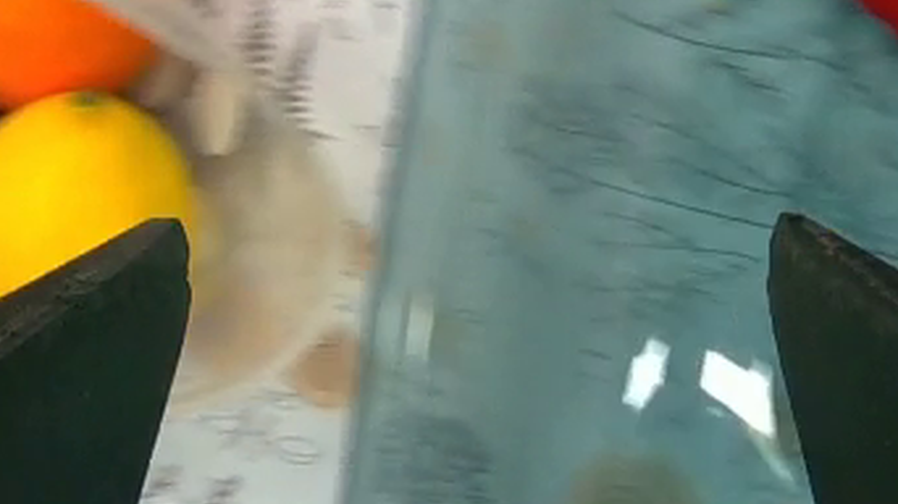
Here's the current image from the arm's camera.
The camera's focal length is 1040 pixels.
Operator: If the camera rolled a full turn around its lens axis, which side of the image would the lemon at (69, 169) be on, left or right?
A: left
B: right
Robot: A: left
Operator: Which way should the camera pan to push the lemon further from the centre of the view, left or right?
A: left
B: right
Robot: B: right
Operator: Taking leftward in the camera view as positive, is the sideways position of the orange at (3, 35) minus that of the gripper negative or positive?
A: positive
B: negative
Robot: A: positive
